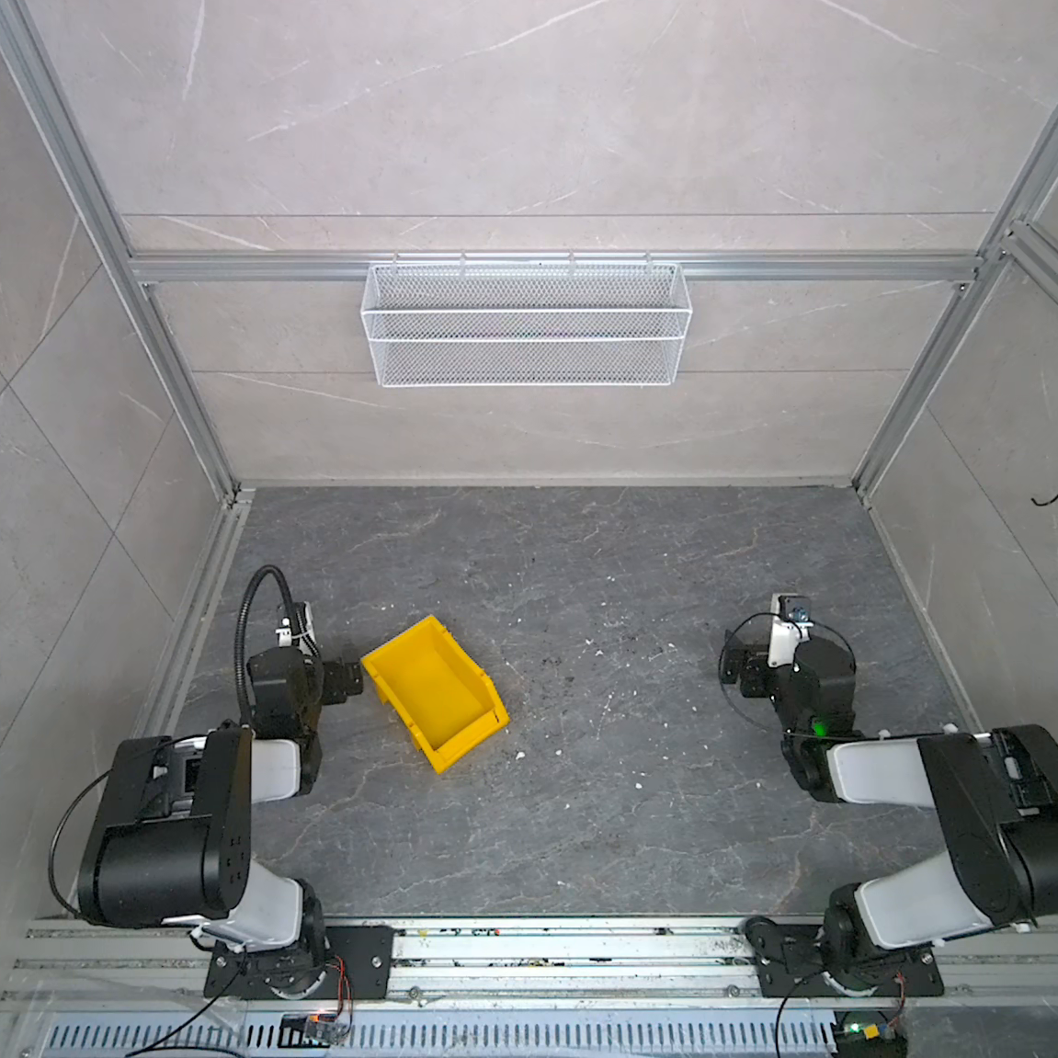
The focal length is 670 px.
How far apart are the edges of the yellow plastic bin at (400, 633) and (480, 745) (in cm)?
19.0
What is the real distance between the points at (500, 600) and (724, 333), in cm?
54.7
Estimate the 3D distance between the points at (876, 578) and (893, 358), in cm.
35.8
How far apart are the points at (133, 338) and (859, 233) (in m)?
1.051
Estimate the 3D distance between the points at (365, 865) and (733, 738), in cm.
51.4
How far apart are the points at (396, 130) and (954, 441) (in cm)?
93.7
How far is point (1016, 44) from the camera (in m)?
0.764
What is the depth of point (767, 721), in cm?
94.5
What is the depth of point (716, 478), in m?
1.279
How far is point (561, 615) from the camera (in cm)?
105.6
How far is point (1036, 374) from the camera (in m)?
0.878
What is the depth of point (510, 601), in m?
1.075
